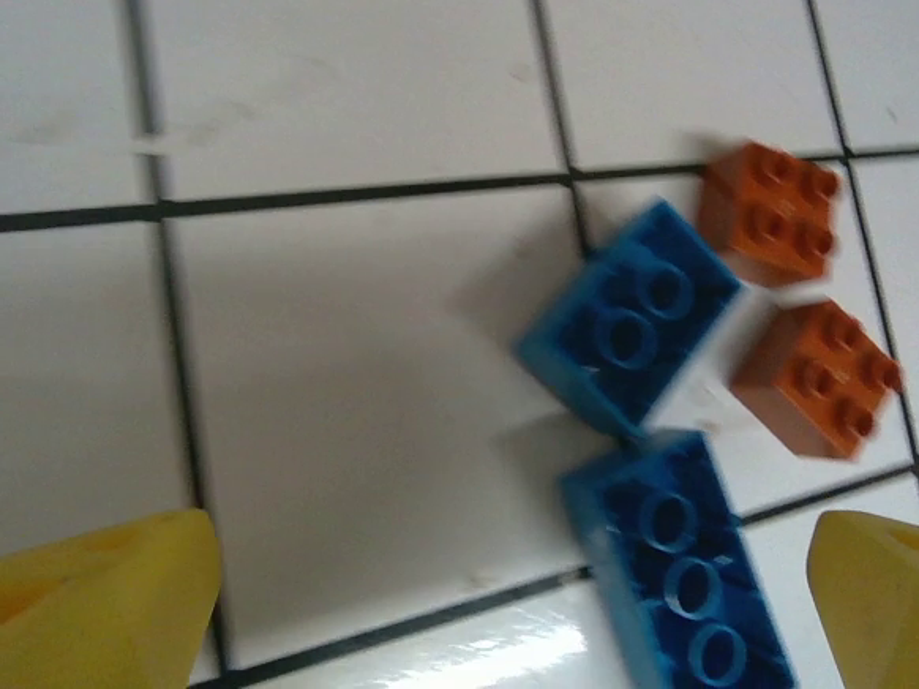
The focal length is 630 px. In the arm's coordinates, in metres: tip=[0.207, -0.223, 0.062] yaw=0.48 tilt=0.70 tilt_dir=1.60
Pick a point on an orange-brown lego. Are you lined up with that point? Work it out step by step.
Orange-brown lego: at (815, 380)
Going straight down, the gripper lands at: (427, 496)
Gap right in the picture ≈ 0.096 m
Gap up in the picture ≈ 0.028 m
Picture right, in the arm's axes = (cos(yaw), sin(yaw)) = (cos(0.48), sin(0.48)) = (0.887, 0.462)
Picture up, in the arm's axes = (-sin(yaw), cos(yaw)) = (-0.462, 0.887)
Move = gap right × picture right + gap up × picture up = 0.096 × (0.887, 0.462) + 0.028 × (-0.462, 0.887) = (0.072, 0.069) m
Goal = tip + move = (0.207, -0.223) + (0.072, 0.069) = (0.279, -0.154) m
Length of the move = √(0.072² + 0.069²) = 0.100 m
Lined up (within 0.02 m)? 0.100 ≥ 0.02, so no
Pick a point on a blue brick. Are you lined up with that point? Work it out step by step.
Blue brick: at (657, 530)
Going straight down, the gripper lands at: (427, 496)
Gap right in the picture ≈ 0.049 m
Gap up in the picture ≈ -0.008 m
Picture right, in the arm's axes = (cos(yaw), sin(yaw)) = (cos(0.48), sin(0.48)) = (0.887, 0.462)
Picture up, in the arm's axes = (-sin(yaw), cos(yaw)) = (-0.462, 0.887)
Move = gap right × picture right + gap up × picture up = 0.049 × (0.887, 0.462) + (-0.008) × (-0.462, 0.887) = (0.047, 0.016) m
Goal = tip + move = (0.207, -0.223) + (0.047, 0.016) = (0.254, -0.207) m
Length of the move = √(0.047² + 0.016²) = 0.050 m
Lined up (within 0.02 m)? 0.050 ≥ 0.02, so no
